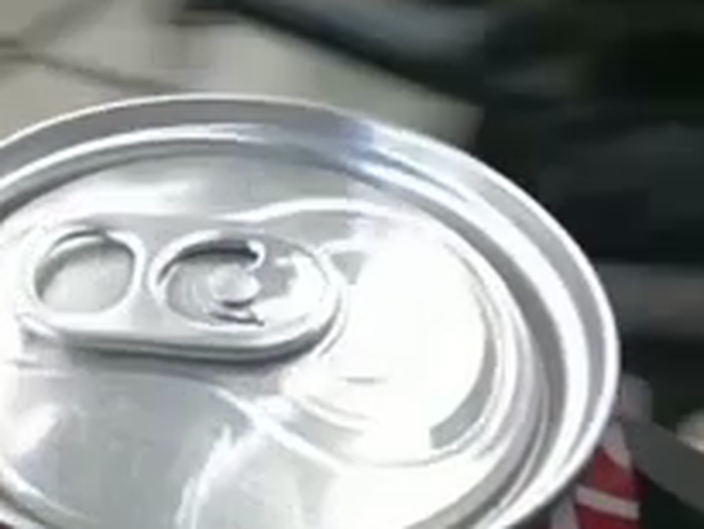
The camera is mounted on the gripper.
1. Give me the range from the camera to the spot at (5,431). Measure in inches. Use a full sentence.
The distance between the camera and the spot at (5,431) comes out to 2.9 in.
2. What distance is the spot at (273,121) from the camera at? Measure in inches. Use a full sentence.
Relative to the camera, the spot at (273,121) sits at a depth of 3.9 in.
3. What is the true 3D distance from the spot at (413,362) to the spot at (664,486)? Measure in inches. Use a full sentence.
The straight-line distance between the spot at (413,362) and the spot at (664,486) is 0.9 in.
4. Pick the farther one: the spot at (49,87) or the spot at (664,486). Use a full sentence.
In this photo, of the spot at (49,87) and the spot at (664,486), the more distant one is the spot at (49,87).
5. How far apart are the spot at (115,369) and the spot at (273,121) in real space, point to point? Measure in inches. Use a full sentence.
Measured point to point, the spot at (115,369) and the spot at (273,121) are 1.2 in apart.
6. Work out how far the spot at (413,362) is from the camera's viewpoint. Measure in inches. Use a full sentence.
The estimated depth of the spot at (413,362) from the camera is 3.2 in.
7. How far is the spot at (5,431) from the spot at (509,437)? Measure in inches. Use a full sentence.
Between the spot at (5,431) and the spot at (509,437), the distance is 1.3 in.
